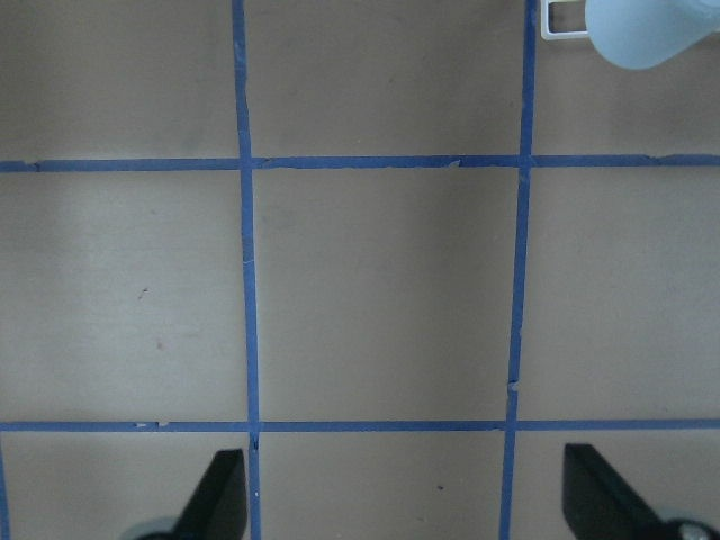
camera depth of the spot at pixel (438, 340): 18.6in
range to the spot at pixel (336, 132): 17.4in
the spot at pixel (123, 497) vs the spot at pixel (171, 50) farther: the spot at pixel (123, 497)
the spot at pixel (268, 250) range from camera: 18.1in
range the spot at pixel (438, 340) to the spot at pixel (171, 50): 13.2in
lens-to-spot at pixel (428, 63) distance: 17.0in
